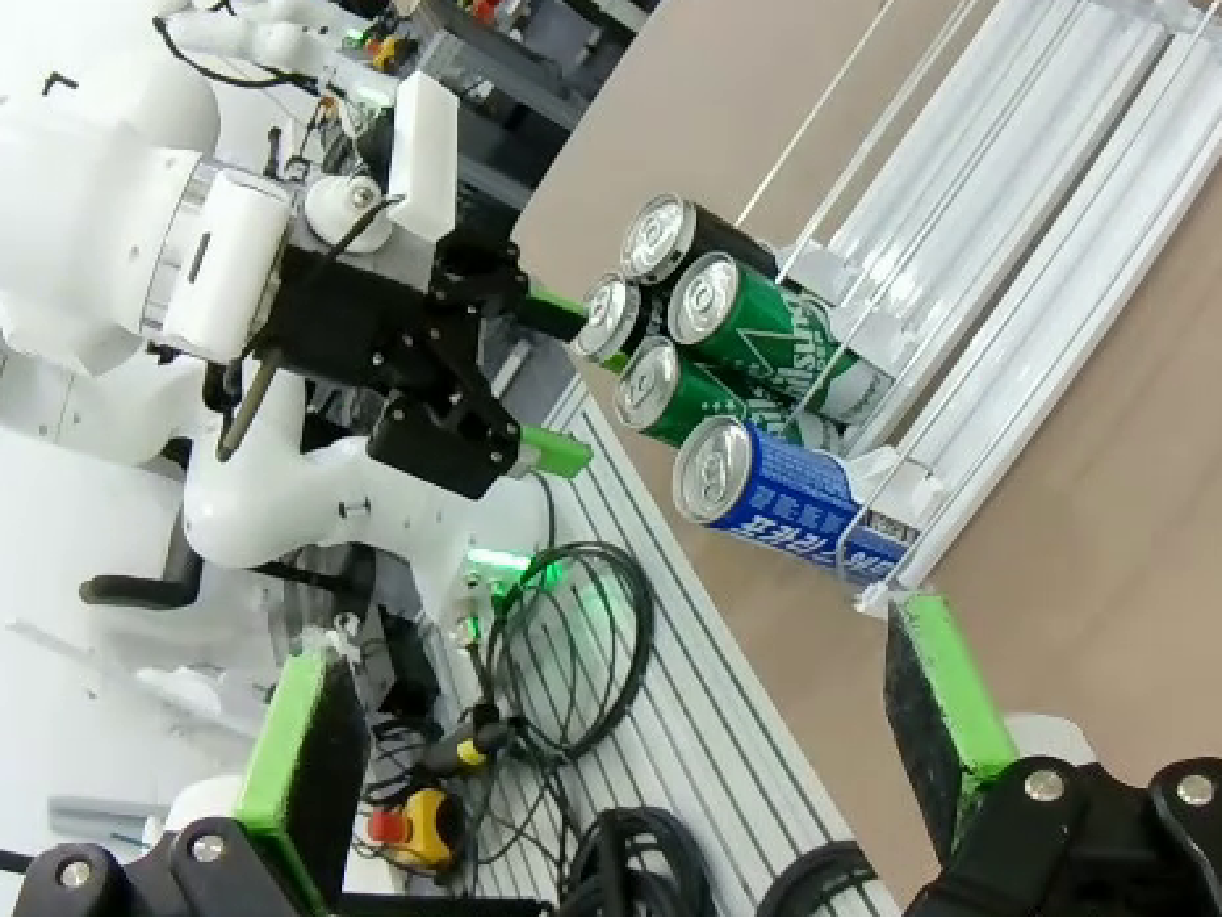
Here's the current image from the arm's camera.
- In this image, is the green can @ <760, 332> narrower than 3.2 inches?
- Yes.
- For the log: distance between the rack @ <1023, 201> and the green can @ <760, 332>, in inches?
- About 7.1 inches apart.
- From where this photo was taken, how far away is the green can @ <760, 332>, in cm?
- Its depth is about 48.3 centimeters.
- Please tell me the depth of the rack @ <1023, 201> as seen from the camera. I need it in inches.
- Estimated at 20.5 inches.
